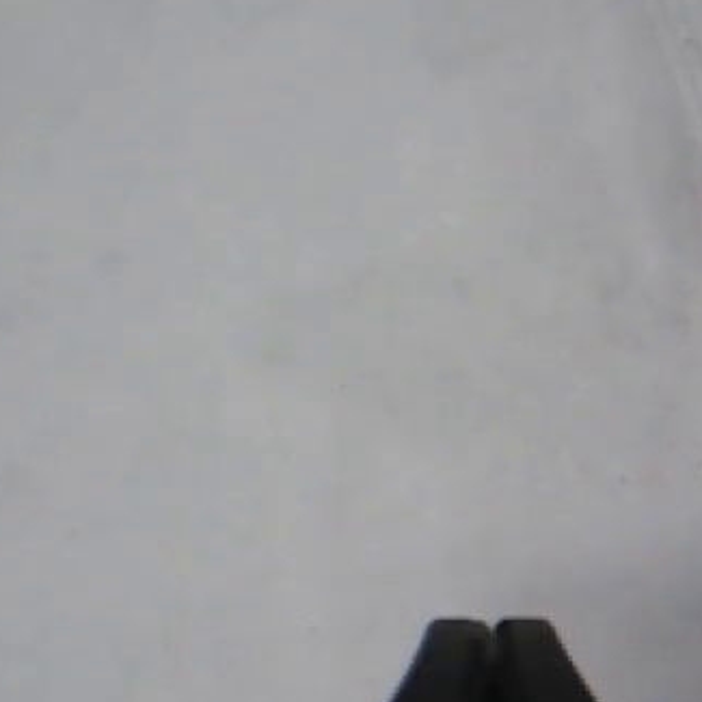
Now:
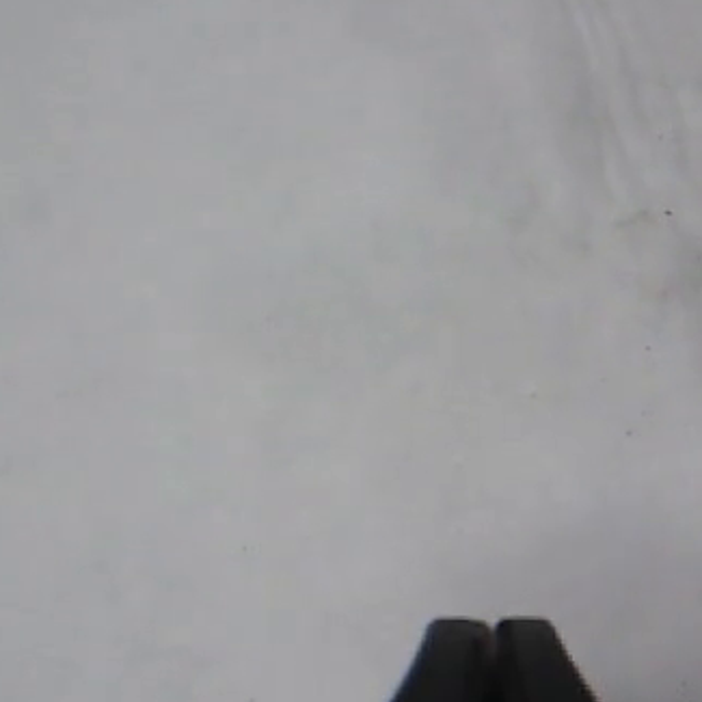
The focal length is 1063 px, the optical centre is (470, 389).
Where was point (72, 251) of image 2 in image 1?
[149, 307]
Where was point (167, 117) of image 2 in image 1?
[250, 171]
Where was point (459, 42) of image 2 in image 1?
[553, 100]
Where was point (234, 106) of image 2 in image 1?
[319, 162]
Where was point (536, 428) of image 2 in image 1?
[626, 514]
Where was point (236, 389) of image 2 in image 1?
[311, 458]
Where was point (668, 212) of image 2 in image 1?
out of view
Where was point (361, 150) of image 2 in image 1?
[448, 210]
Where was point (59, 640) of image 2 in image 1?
out of view
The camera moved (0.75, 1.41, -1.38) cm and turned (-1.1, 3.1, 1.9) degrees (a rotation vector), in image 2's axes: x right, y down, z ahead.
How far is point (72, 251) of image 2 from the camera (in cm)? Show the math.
Same point in image 1: (149, 307)
Lens distortion: small
With the camera's turn undone = (149, 307) rotated by (1.1, -3.1, -1.9) degrees = (82, 297)
Parallax in y = 297 − 251 = 46 px
Pixels from centre = 297 − 389 = -92 px
Depth = (focal length × move down − pixels from centre × move ahead) ÷ parallax = (1063 × 1.41 − (-92) × (-1.38)) ÷ 46 = (1498.83 − 126.96) ÷ 46 = 1371.87 ÷ 46 = 29.8 cm
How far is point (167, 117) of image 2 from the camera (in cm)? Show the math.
Same point in image 1: (250, 171)
Lens distortion: small
With the camera's turn undone = (250, 171) rotated by (1.1, -3.1, -1.9) degrees = (181, 155)
Parallax in y = 155 − 117 = 38 px
Pixels from centre = 155 − 389 = -234 px
Depth = (focal length × move down − pixels from centre × move ahead) ÷ parallax = (1063 × 1.41 − (-234) × (-1.38)) ÷ 38 = (1498.83 − 322.92) ÷ 38 = 1175.91 ÷ 38 = 30.9 cm
